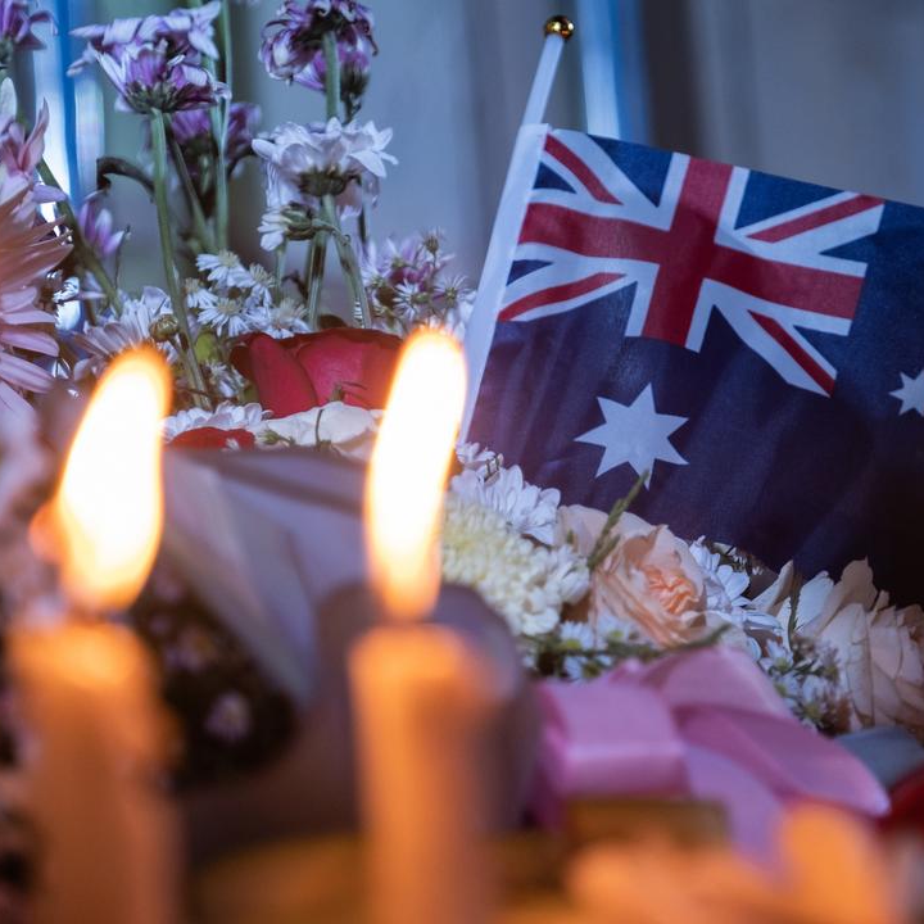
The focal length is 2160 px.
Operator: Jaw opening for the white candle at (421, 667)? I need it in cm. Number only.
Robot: 2.4
